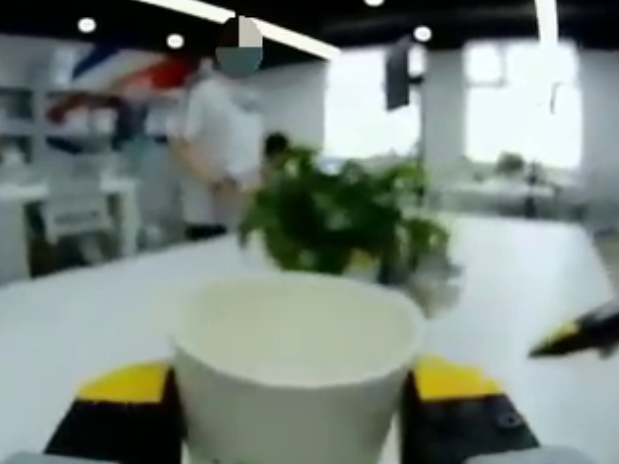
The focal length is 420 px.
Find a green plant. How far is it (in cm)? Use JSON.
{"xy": [324, 222], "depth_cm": 64.4}
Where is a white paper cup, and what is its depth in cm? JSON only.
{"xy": [294, 463], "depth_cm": 7.7}
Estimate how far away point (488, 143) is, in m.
4.84
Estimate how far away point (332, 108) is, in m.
6.04
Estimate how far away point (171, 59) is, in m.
5.96
